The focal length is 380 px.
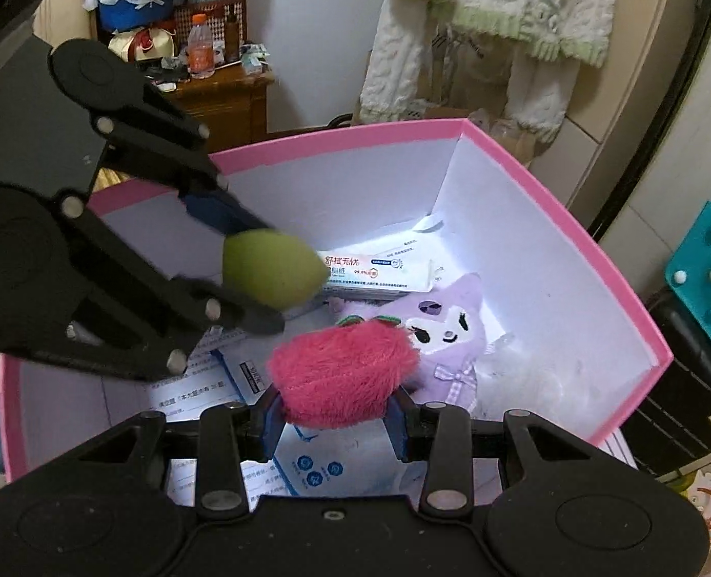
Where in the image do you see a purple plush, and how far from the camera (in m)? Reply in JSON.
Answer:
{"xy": [440, 328], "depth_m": 0.221}

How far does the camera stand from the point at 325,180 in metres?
0.232

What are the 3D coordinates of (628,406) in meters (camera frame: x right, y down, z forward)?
(0.122, 0.050, 0.131)

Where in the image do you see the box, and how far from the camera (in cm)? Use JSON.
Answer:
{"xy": [339, 139], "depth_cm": 21.1}

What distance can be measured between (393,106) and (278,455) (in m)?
0.804

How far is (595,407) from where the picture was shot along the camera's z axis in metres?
0.160

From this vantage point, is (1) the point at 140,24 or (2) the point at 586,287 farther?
(1) the point at 140,24

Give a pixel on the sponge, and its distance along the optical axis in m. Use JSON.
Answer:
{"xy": [273, 270], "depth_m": 0.163}

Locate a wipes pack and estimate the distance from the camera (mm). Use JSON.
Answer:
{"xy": [374, 272], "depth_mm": 235}

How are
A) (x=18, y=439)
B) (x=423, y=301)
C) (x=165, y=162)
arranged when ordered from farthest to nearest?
(x=423, y=301)
(x=165, y=162)
(x=18, y=439)

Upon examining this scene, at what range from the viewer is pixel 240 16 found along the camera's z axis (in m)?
0.842

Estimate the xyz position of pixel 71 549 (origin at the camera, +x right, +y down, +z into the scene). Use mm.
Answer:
(-40, 37, 33)

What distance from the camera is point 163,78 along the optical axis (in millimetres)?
767

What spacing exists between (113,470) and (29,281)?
0.181 feet

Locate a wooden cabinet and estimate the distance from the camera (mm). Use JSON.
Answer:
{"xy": [232, 98], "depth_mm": 843}

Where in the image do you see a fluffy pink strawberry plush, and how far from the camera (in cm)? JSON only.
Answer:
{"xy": [341, 376], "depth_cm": 12.8}

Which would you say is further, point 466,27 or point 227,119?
point 227,119

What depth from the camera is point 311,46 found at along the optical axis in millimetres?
1145

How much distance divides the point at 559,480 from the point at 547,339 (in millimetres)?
197

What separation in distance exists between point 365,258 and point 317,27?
1.234 metres

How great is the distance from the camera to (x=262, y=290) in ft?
0.534

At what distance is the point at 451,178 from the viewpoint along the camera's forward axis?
0.915 ft

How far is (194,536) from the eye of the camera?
0.044 metres
